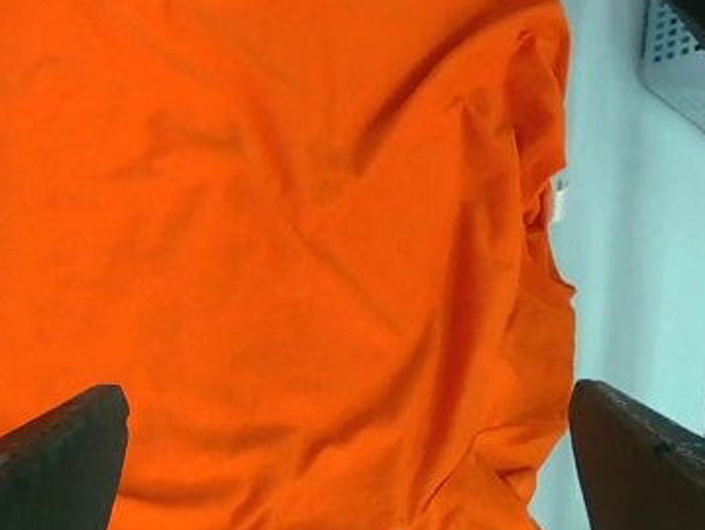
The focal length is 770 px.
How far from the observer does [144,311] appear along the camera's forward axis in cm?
35.7

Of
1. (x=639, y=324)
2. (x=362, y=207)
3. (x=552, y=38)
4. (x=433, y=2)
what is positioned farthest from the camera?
(x=639, y=324)

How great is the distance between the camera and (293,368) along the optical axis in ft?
1.383

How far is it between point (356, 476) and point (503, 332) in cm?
16.8

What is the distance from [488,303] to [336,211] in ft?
0.446

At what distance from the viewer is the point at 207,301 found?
0.381 metres

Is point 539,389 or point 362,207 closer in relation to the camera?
point 362,207

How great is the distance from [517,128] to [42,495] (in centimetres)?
48.1

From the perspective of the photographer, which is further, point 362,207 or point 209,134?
point 362,207

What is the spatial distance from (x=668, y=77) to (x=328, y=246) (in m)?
0.424

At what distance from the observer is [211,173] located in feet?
1.253

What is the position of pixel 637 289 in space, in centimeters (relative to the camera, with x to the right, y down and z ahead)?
(27.3, 2.4, 73.3)

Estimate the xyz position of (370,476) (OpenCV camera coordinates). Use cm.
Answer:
(1.1, 12.8, 45.8)

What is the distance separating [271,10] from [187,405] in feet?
0.682

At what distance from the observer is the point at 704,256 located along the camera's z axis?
854mm

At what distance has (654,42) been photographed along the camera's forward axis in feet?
2.323

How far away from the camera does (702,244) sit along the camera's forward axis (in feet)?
2.782

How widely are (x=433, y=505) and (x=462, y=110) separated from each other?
26.3cm

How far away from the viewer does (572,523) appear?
0.654 m

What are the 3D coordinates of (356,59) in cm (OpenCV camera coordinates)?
(0.2, -11.9, 45.2)

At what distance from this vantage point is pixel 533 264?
0.579 meters

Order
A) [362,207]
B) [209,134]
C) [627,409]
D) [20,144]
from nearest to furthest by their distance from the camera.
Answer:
[627,409] < [20,144] < [209,134] < [362,207]
